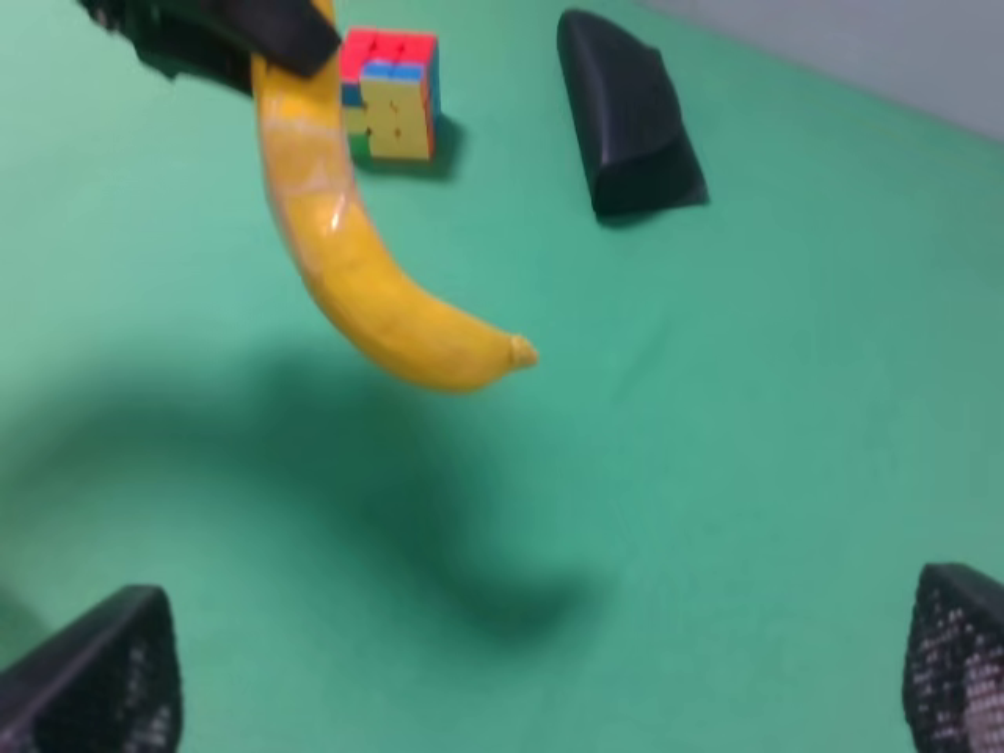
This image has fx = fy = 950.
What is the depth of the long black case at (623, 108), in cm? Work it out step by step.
True size ≈ 6.5 cm
Edges: (573, 120), (677, 97)
Apparent size = √((677 - 573)² + (120 - 97)²) = 107 px
Depth = focal length × true size / apparent size = 950 × 6.5 / 107 = 57.7 cm
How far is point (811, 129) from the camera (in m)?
0.627
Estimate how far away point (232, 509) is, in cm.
43.7
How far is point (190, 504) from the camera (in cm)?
43.9
